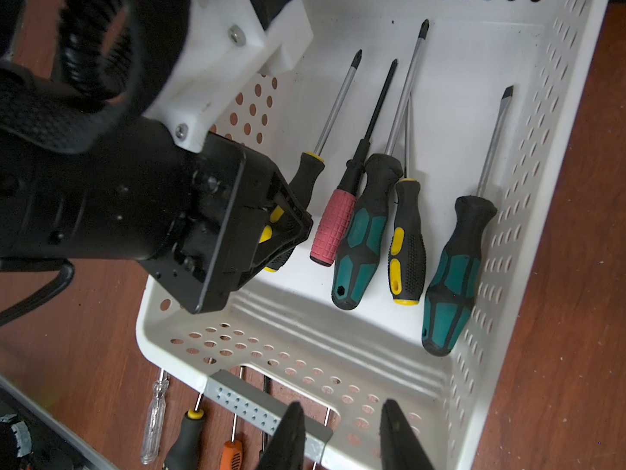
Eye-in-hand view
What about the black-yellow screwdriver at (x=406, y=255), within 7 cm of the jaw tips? no
